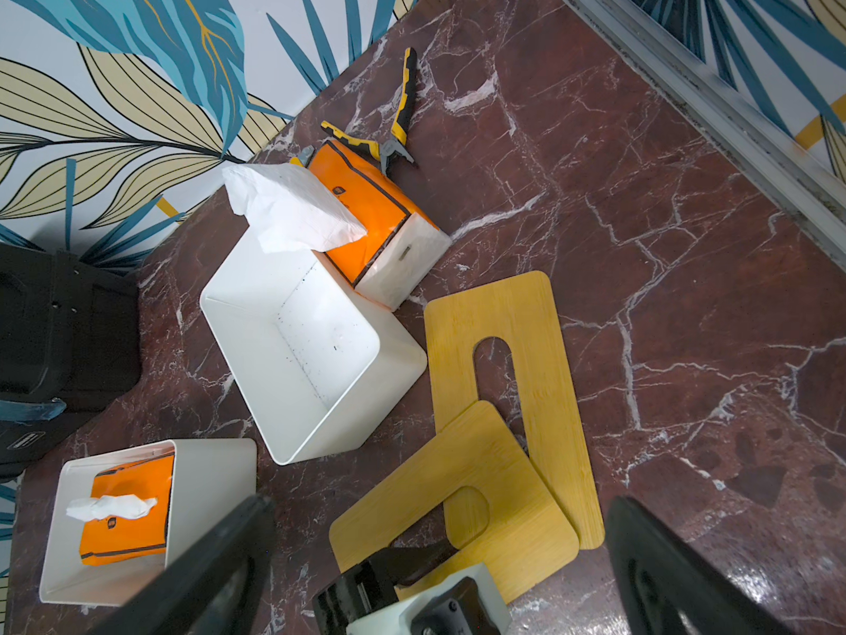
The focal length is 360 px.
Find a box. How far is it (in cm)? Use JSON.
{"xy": [325, 360], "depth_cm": 40.9}
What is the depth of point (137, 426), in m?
0.528
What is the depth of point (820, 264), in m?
0.245
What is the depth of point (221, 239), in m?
0.547
